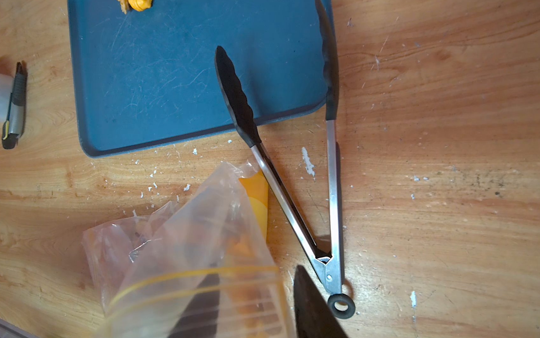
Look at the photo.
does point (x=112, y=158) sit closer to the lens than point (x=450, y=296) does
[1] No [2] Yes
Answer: [1]
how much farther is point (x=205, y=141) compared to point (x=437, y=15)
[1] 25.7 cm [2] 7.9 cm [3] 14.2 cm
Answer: [2]
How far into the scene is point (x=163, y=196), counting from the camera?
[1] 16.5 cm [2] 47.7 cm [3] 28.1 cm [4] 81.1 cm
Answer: [3]
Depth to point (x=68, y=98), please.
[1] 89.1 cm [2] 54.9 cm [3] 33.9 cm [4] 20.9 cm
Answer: [3]
